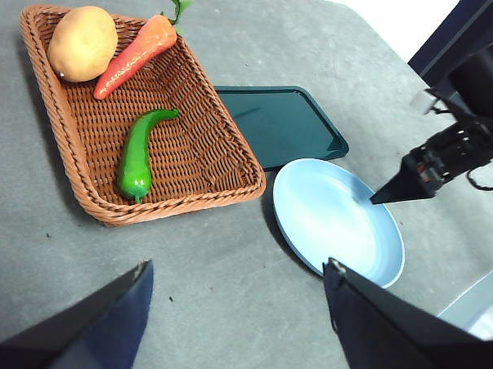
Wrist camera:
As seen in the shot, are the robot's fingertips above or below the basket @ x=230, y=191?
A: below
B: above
A
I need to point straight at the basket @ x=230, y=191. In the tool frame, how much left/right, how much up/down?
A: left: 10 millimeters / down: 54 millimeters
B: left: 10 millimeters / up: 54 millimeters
A
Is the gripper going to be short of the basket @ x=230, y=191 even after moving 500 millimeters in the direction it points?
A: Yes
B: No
B
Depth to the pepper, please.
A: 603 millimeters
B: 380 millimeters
B
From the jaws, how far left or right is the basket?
Left: 10 millimeters
